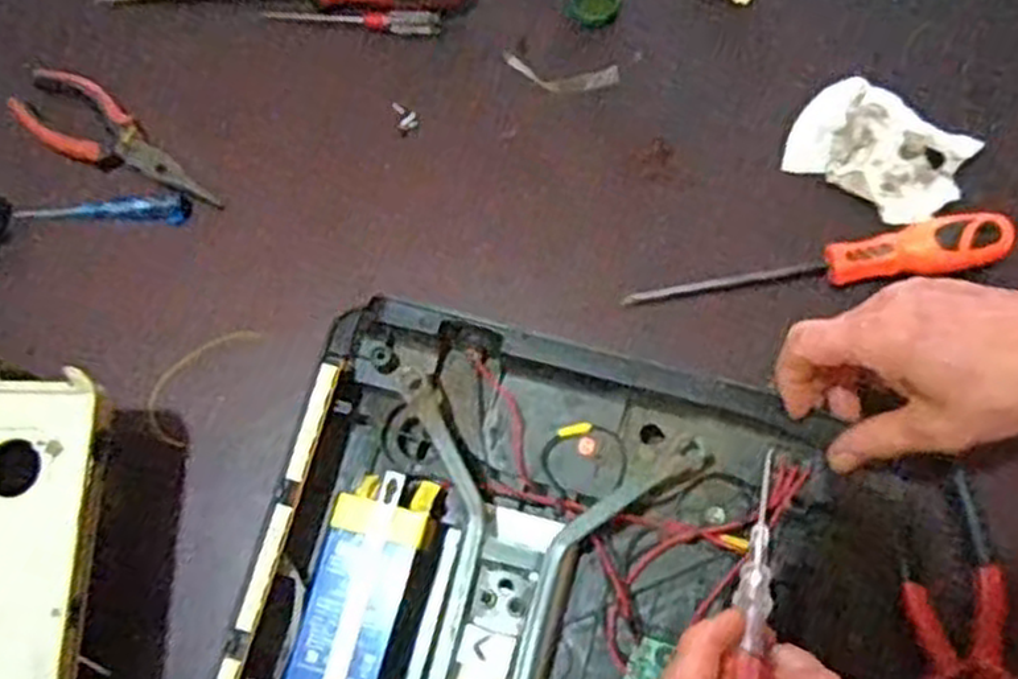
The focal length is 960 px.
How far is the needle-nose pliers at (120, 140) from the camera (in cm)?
61.8
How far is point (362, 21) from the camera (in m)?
0.636
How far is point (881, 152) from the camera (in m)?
0.582
